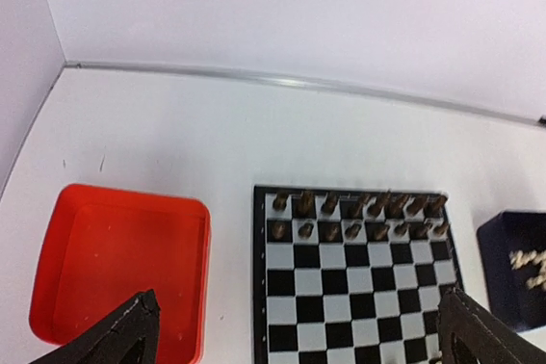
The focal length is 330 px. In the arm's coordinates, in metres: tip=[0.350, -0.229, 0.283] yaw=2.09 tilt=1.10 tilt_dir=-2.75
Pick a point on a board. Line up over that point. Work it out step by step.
Board: pixel (355, 306)
Going straight down, the gripper lands at: (237, 342)
Gap right in the image ≈ 0.131 m
Gap up in the image ≈ 0.045 m
Image right, in the arm's axes = (cos(yaw), sin(yaw)) = (cos(2.09), sin(2.09)) = (-0.496, 0.868)
Image up, in the arm's axes = (-sin(yaw), cos(yaw)) = (-0.868, -0.496)
Move = gap right · image right + gap up · image up = 0.131 · (-0.496, 0.868) + 0.045 · (-0.868, -0.496) = (-0.104, 0.091) m
New position = tip + move = (0.350, -0.229) + (-0.104, 0.091) = (0.246, -0.138) m
Distance to move = √((-0.104)² + 0.091²) = 0.138 m
Lined up to begin with (within 0.02 m)? 0.138 ≥ 0.02, so no
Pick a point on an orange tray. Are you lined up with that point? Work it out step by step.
Orange tray: pixel (116, 269)
Going straight down, the gripper lands at: (237, 342)
Gap right in the image ≈ -0.151 m
Gap up in the image ≈ 0.066 m
Image right, in the arm's axes = (cos(yaw), sin(yaw)) = (cos(2.09), sin(2.09)) = (-0.496, 0.868)
Image up, in the arm's axes = (-sin(yaw), cos(yaw)) = (-0.868, -0.496)
Move = gap right · image right + gap up · image up = -0.151 · (-0.496, 0.868) + 0.066 · (-0.868, -0.496) = (0.018, -0.164) m
New position = tip + move = (0.350, -0.229) + (0.018, -0.164) = (0.368, -0.393) m
Distance to move = √(0.018² + (-0.164)²) = 0.165 m
Lined up (within 0.02 m)? 0.165 ≥ 0.02, so no
